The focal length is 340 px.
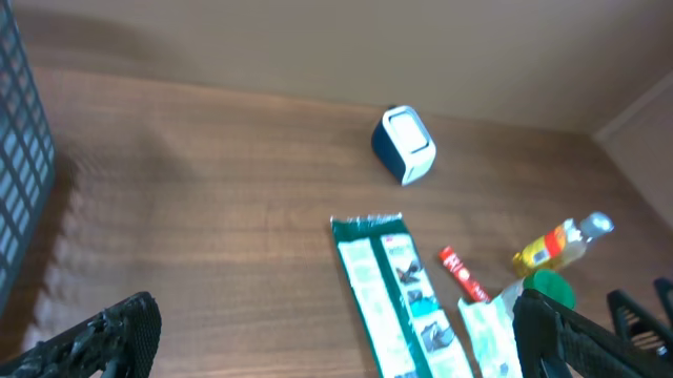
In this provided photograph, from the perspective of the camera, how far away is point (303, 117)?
2.282 ft

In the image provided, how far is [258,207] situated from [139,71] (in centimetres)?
36.3

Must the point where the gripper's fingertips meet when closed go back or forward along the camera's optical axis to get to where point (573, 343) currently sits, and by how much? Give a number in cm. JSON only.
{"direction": "back", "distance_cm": 3.1}

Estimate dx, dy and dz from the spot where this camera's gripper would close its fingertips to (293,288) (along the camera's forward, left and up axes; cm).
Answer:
(37.5, 5.9, -10.2)

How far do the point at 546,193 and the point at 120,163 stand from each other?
83.6 cm

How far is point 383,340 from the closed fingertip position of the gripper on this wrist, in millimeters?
395

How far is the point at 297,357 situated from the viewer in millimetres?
417

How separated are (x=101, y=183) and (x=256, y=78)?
33.9 cm

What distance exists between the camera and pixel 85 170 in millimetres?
493

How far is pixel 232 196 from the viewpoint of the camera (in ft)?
1.753

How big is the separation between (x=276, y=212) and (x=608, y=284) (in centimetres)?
63.4

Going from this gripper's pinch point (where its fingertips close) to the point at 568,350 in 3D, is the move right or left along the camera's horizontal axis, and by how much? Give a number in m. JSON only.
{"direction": "right", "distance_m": 0.046}

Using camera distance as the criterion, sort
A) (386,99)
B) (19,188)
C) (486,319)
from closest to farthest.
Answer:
(19,188)
(486,319)
(386,99)

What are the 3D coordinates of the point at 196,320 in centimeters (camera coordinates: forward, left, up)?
(41.1, 17.1, -15.9)

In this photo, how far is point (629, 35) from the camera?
73.1 cm

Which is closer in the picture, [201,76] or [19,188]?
[19,188]

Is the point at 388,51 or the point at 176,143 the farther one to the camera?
the point at 388,51

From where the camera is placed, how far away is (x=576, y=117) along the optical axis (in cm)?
92.2

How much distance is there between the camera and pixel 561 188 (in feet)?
2.590

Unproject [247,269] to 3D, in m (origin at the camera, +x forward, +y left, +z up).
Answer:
(0.468, 0.123, -0.109)

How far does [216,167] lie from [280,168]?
0.106 meters

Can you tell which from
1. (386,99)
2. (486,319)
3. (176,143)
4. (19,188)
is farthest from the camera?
(386,99)

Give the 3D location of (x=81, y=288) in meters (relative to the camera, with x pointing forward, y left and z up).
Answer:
(0.399, 0.303, -0.116)

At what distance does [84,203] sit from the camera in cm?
46.2

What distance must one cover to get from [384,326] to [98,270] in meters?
0.371

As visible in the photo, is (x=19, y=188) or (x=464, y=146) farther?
(x=464, y=146)

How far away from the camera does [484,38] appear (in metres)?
0.684
